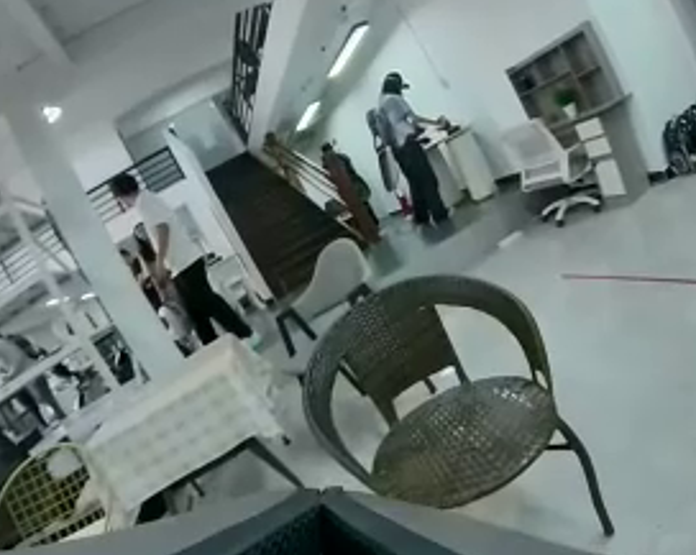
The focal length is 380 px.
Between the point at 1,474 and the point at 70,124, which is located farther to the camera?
the point at 70,124

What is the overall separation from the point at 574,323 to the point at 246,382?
135.5 centimetres

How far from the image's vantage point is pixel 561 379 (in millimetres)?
1267

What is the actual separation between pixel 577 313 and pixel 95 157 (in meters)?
8.068

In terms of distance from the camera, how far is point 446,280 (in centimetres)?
93.8

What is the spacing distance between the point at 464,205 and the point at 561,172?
1366 millimetres

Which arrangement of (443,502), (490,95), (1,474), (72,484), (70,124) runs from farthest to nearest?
1. (70,124)
2. (490,95)
3. (72,484)
4. (1,474)
5. (443,502)

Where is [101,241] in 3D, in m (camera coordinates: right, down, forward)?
(-1.543, -0.239, 2.162)

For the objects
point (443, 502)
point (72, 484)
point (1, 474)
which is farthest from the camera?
point (72, 484)

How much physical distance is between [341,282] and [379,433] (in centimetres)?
66.9

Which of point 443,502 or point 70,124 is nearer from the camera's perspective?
point 443,502

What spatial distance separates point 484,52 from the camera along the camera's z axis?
3.166 meters

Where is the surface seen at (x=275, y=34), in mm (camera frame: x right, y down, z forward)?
(-750, -2606, 3737)

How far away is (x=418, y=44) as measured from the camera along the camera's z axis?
3.799 meters

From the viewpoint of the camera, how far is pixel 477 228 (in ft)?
9.982

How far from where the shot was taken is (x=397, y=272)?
2.899 metres

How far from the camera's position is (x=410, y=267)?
289.3cm

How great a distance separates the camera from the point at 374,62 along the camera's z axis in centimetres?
459.0

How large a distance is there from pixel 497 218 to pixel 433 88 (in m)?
1.847

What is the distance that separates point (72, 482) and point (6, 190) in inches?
60.14

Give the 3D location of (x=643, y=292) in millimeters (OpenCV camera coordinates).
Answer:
(1260, 53, 1440)

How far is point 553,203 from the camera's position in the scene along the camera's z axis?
291.4 cm
